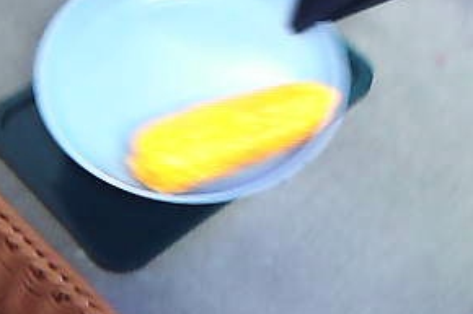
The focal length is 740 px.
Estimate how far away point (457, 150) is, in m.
0.585
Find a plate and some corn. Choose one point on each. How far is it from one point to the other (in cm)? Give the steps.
Plate: at (165, 34), depth ≈ 59.4 cm
Corn: at (186, 148), depth ≈ 49.0 cm
Gap across the image ≈ 9.9 cm
Depth gap = 59.4 − 49.0 = 10.4 cm
Distance = √(gap across the image² + depth gap²) = √(9.9² + 10.4²) = 14.4 cm
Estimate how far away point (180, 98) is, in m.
0.562
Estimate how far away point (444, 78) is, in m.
0.624
